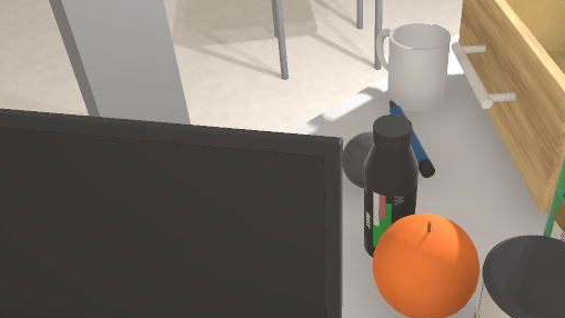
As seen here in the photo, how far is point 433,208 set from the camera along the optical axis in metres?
0.54

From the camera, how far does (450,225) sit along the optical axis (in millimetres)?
424

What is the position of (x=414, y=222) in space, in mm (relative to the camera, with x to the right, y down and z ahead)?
(101, 48, 427)

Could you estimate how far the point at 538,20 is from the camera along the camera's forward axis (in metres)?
0.69

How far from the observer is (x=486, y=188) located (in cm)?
55.5

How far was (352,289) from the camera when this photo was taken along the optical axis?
476 mm

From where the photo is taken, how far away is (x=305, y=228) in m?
0.34

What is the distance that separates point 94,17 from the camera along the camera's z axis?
5.030ft

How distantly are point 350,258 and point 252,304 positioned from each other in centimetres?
14.6

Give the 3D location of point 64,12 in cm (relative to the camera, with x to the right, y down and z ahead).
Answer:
(-54.5, -37.0, 148.3)

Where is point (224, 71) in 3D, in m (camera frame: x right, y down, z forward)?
(-0.233, -0.359, 2.368)

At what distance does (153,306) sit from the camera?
406 mm

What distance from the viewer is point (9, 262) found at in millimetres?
421
